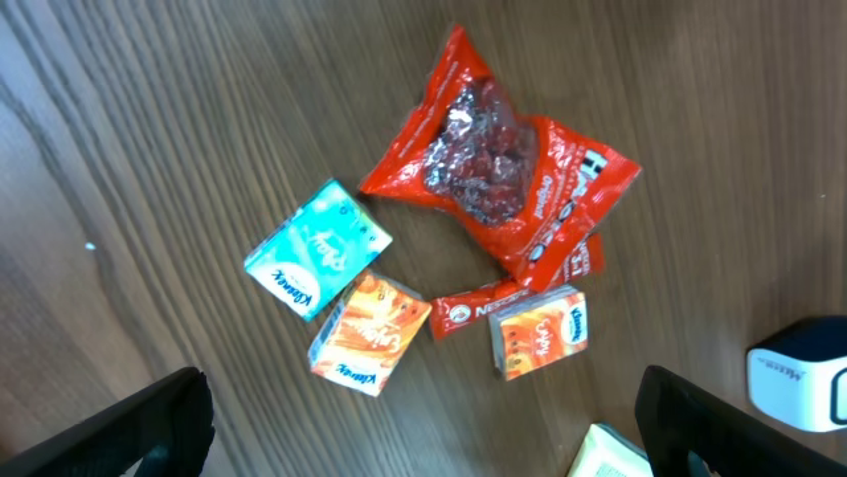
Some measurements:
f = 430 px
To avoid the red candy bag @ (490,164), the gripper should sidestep left.
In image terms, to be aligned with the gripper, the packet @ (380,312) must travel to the right.
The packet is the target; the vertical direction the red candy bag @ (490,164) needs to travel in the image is down.
